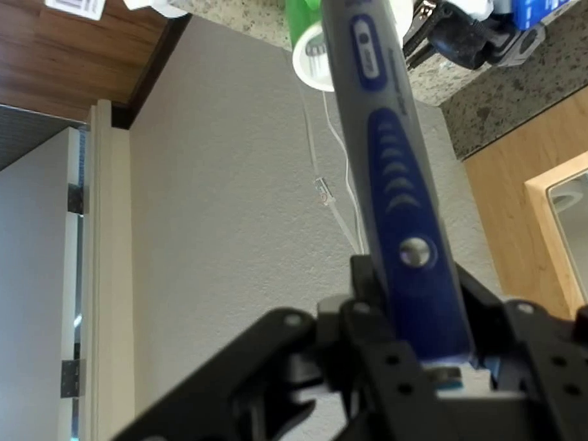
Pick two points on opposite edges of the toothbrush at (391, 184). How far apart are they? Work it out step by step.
Real size ≈ 2.3 cm
Edges: (357, 193), (431, 174)
Size in the image = √((431 − 357)² + (193 − 174)²) = 76 px
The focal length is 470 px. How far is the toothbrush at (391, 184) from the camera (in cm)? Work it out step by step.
Depth = focal length × real size ÷ size in the image = 470 × 2.3 ÷ 76 = 14.2 cm
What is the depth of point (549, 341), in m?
0.104
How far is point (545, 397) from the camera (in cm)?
8.6
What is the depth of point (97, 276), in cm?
153.4
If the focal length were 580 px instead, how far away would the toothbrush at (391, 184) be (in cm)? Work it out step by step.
Depth = focal length × real size ÷ size in the image = 580 × 2.3 ÷ 76 = 17.6 cm
